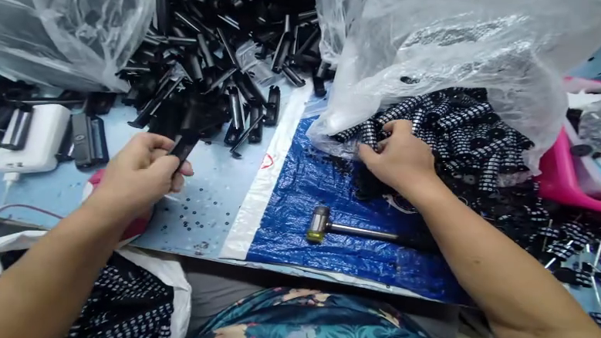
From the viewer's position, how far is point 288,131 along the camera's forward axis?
41.3 centimetres

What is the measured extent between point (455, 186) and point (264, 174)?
31.2 cm

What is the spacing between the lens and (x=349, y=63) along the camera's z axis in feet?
1.272

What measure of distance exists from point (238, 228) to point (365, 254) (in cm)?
18.4

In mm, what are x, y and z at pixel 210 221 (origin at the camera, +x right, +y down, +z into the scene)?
(-131, 101, 351)

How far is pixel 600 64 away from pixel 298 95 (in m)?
0.753

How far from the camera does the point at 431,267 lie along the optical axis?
0.327 metres

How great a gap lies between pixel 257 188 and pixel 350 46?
34.4cm

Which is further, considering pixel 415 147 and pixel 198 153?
pixel 198 153

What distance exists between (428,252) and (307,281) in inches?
7.91

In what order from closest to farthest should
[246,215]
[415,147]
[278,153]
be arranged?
[415,147] → [246,215] → [278,153]

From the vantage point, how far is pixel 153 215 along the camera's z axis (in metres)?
0.355

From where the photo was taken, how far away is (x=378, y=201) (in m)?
0.367

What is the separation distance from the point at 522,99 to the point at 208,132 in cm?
40.7

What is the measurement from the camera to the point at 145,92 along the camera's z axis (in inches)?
14.73

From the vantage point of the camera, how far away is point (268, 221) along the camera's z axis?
34.5 centimetres

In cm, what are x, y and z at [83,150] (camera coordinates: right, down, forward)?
(-33.4, -3.7, 37.9)

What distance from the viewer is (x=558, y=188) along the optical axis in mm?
344

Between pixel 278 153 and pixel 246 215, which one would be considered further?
pixel 278 153

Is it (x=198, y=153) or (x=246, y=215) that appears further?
(x=198, y=153)

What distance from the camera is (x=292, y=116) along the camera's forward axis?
429mm

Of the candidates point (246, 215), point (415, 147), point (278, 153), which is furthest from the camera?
point (278, 153)

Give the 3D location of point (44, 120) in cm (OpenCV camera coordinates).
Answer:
(-41.9, -10.5, 40.7)
